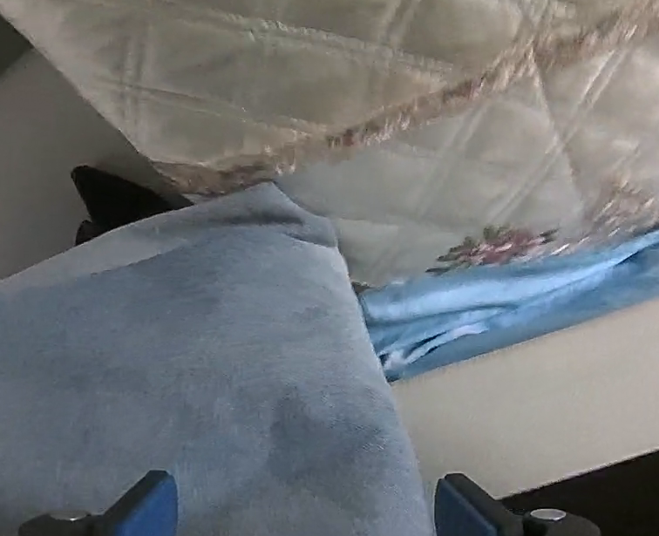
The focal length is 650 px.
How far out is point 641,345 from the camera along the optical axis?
10.34 inches

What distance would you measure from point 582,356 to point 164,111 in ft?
0.695

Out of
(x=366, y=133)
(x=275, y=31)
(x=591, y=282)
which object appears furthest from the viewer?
(x=591, y=282)

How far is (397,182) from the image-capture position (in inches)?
11.61

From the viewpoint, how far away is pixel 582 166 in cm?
29.5

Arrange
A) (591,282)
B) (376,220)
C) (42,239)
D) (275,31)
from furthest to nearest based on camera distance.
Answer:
1. (42,239)
2. (591,282)
3. (376,220)
4. (275,31)

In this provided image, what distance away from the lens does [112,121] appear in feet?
0.907

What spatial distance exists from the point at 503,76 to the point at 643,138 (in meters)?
0.087

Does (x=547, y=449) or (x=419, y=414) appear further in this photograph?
(x=419, y=414)

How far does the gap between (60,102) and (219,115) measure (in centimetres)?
19.4

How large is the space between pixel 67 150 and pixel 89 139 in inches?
0.82

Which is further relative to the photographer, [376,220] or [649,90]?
[376,220]

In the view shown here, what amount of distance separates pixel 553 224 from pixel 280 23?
184 millimetres

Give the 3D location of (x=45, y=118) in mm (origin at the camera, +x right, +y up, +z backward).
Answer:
(-192, 105, -405)

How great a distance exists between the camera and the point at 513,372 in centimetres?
28.7

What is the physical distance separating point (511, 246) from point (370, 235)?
8.1cm

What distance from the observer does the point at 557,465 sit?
24.1cm

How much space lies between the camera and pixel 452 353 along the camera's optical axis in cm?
37.6

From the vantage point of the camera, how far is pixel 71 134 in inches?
16.45

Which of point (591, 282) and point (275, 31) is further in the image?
point (591, 282)

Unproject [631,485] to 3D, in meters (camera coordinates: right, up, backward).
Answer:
(0.117, -0.081, -0.220)

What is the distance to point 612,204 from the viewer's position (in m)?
0.322

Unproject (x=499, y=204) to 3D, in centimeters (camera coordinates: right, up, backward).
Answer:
(8.4, 3.2, -31.4)
